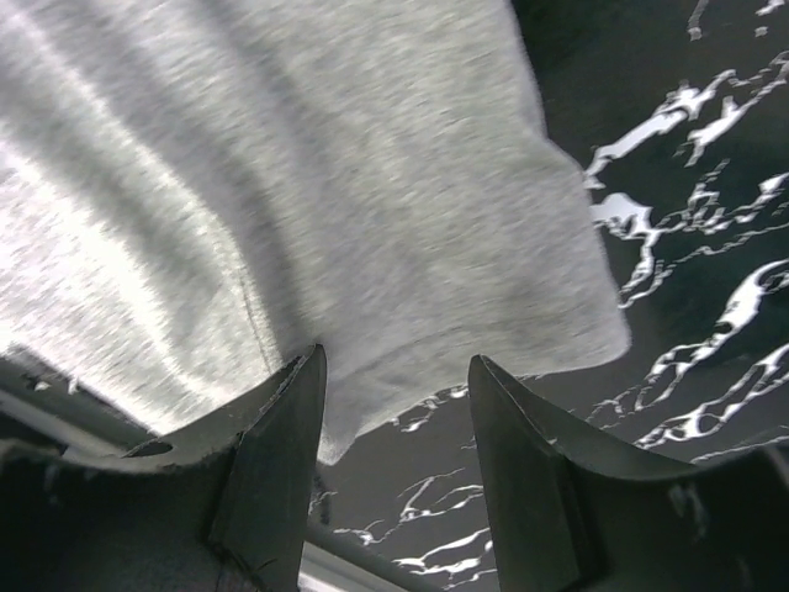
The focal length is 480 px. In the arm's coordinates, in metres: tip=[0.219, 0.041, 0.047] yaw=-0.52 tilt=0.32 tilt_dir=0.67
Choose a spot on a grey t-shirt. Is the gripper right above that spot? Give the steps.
Grey t-shirt: pixel (244, 181)
Spot straight below the gripper: (387, 331)
Error right in the picture ≈ -0.040 m
Error up in the picture ≈ 0.051 m
Picture right, in the arm's axes = (cos(yaw), sin(yaw)) = (cos(-0.52), sin(-0.52)) = (0.868, -0.497)
Picture up, in the arm's axes = (-sin(yaw), cos(yaw)) = (0.497, 0.868)
Move = error right × picture right + error up × picture up = -0.040 × (0.868, -0.497) + 0.051 × (0.497, 0.868) = (-0.009, 0.064) m
Target = tip + move = (0.219, 0.041) + (-0.009, 0.064) = (0.210, 0.105) m
Distance to move = √((-0.009)² + 0.064²) = 0.065 m
Lined up (within 0.02 m)? 0.065 ≥ 0.02, so no
